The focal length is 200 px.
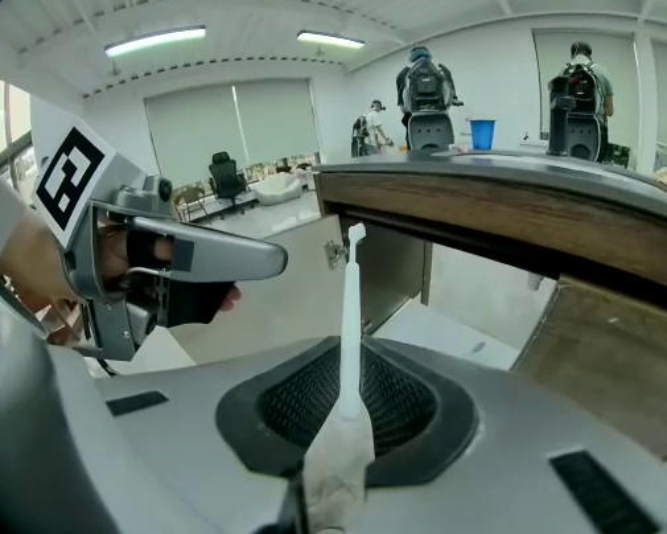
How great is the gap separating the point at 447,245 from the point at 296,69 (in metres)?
5.092

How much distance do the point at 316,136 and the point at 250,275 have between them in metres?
5.072

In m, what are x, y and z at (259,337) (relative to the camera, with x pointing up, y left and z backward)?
(-0.138, 0.143, -0.375)

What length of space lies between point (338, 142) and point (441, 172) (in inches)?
199.50

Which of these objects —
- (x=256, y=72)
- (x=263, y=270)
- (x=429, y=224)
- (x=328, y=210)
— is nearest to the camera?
(x=263, y=270)

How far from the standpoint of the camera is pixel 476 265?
1.137 meters

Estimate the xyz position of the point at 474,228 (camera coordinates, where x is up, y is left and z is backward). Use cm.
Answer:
(3.6, -14.3, -17.2)

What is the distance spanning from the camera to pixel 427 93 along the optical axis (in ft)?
3.363

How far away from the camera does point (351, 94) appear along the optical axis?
12.450 ft

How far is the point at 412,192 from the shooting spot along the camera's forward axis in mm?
212

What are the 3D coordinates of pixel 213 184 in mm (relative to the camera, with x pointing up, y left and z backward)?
(1465, 2264, -3241)

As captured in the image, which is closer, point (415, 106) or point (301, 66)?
point (415, 106)

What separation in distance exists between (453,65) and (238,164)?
14.656 feet

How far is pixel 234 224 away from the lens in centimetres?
294.3

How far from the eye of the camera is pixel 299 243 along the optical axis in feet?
1.190

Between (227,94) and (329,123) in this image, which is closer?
(227,94)

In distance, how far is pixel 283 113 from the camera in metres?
3.538

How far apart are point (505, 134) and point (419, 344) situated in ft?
11.568

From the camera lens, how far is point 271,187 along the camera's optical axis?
370.5cm

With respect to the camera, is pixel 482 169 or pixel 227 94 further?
pixel 227 94

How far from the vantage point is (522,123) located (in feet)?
5.646

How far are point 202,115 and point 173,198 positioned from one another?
1.686 m

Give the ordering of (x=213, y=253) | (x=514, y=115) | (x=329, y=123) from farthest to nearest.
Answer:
(x=329, y=123)
(x=514, y=115)
(x=213, y=253)
